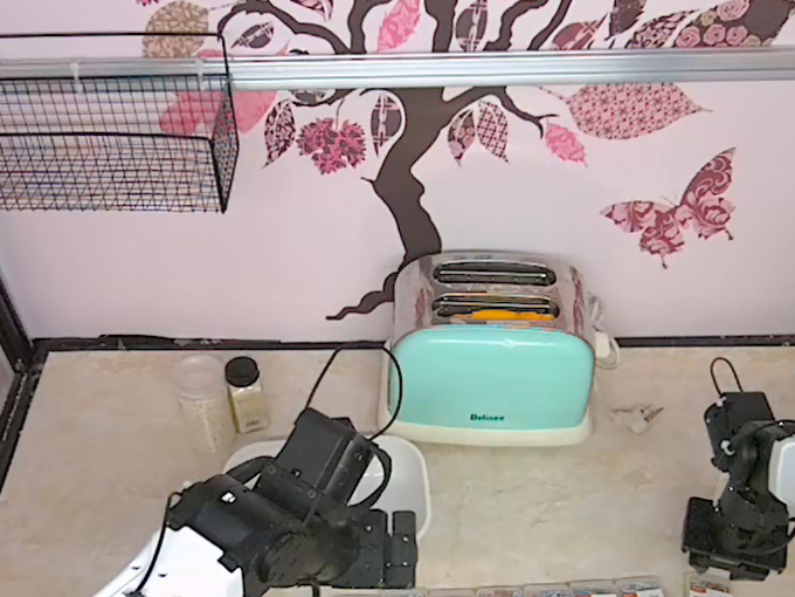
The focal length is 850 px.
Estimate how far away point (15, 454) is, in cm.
112.1
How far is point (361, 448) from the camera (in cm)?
63.1
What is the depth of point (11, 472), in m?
1.106
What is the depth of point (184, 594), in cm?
50.8
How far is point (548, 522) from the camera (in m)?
1.047
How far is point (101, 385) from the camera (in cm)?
121.2
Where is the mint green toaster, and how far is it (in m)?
(496, 347), 0.993 m
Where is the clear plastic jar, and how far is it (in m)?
(205, 406), 1.049 m
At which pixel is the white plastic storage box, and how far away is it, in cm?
(405, 486), 106.4 cm
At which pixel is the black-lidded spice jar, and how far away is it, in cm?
(243, 379), 107.0 cm
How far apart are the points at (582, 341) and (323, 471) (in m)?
0.505
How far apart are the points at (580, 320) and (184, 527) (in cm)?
64.5
